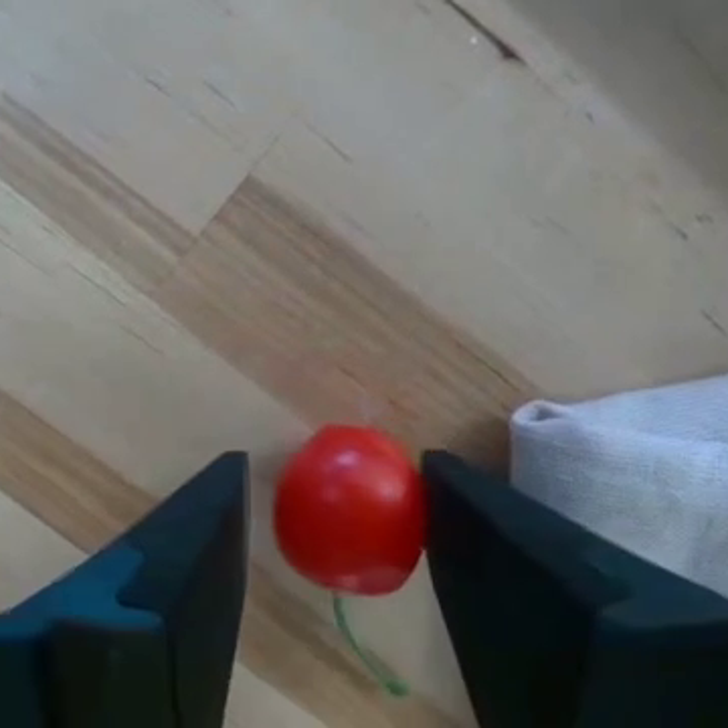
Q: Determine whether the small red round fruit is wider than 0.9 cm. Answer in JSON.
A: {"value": true}
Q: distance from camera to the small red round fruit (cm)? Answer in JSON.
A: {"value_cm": 9.5}
